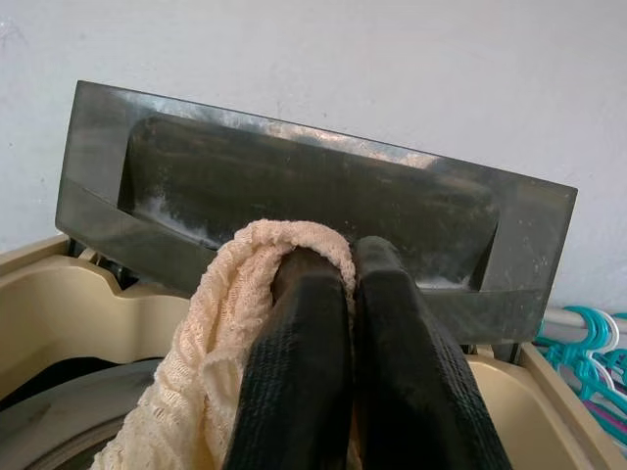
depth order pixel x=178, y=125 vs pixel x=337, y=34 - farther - pixel x=337, y=34
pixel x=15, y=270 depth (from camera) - 33.4 centimetres
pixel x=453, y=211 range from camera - 32.9 centimetres
